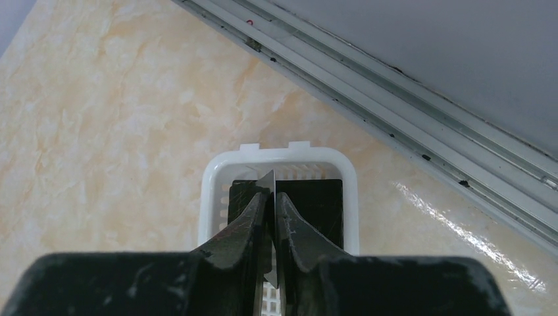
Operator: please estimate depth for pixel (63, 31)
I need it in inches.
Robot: 13.5 in
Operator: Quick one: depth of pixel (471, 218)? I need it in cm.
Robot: 18.0 cm
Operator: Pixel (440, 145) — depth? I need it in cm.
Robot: 21.0 cm
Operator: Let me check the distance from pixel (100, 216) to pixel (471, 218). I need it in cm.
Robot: 32.0 cm
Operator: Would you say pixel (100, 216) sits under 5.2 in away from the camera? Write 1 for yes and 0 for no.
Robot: 0
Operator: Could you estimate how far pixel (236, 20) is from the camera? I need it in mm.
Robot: 277 mm
